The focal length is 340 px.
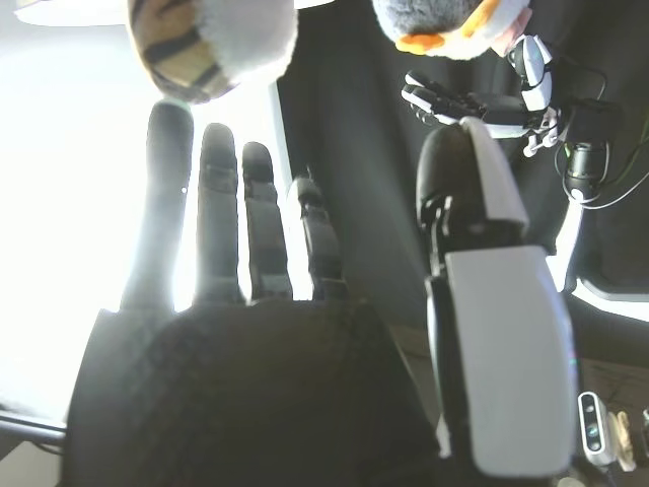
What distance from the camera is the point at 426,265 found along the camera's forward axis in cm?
119.3
